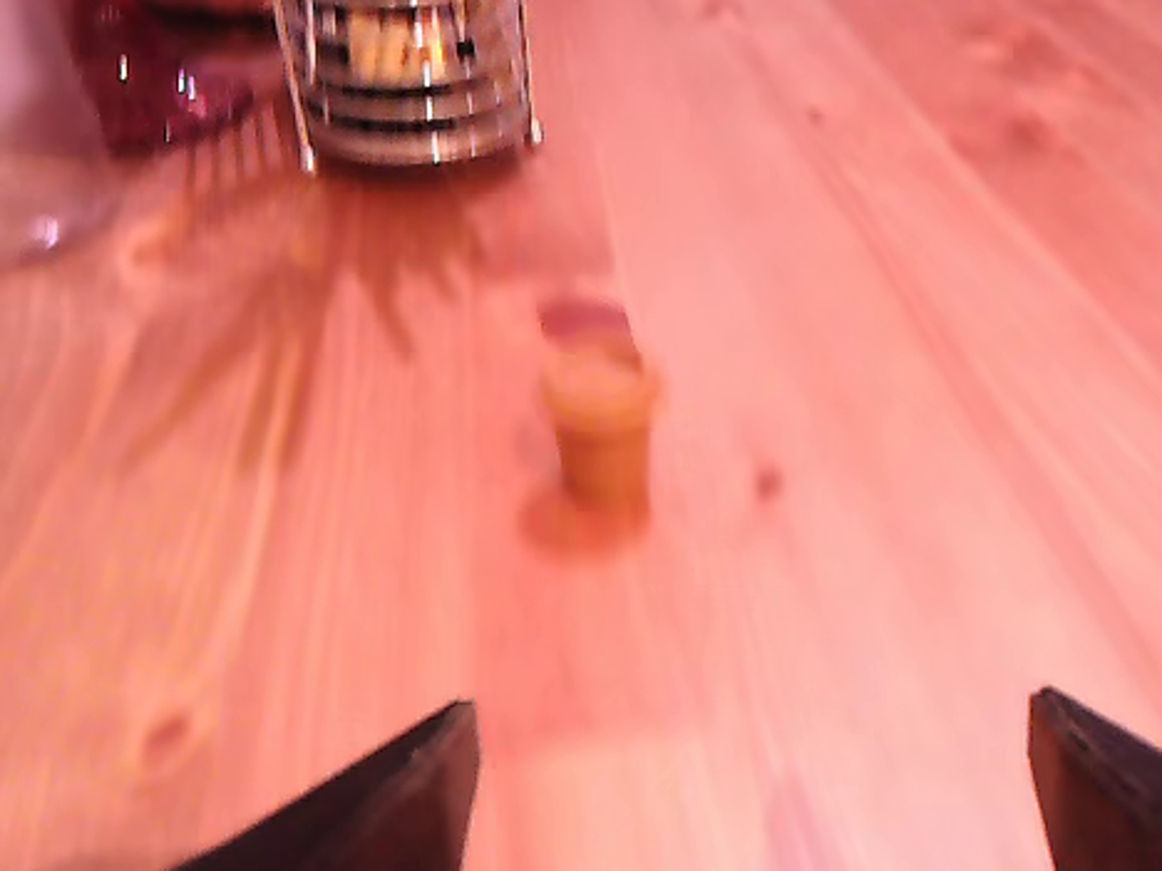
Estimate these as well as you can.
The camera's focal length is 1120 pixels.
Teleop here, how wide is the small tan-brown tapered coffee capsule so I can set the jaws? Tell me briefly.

Maybe 0.021 meters.

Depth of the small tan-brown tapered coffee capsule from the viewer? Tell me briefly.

Close to 0.246 meters.

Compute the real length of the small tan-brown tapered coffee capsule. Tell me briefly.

Estimated 0.041 meters.

